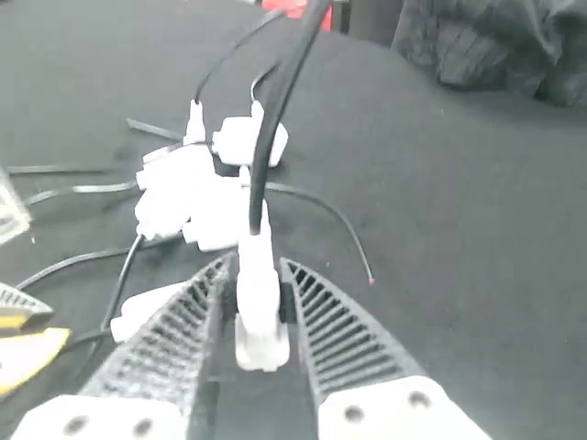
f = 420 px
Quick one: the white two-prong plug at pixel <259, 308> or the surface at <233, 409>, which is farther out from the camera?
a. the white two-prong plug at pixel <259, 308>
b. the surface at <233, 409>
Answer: b
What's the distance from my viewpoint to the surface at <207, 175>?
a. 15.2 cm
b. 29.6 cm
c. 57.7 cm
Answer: b
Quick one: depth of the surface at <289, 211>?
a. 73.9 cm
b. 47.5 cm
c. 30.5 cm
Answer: c
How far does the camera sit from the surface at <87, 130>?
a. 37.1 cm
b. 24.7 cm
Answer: a
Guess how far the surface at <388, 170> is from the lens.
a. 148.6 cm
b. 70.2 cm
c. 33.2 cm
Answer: c
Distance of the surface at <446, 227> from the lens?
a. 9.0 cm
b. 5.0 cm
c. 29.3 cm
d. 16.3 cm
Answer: c
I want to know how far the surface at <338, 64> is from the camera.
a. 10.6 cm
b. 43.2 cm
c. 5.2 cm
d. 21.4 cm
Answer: b
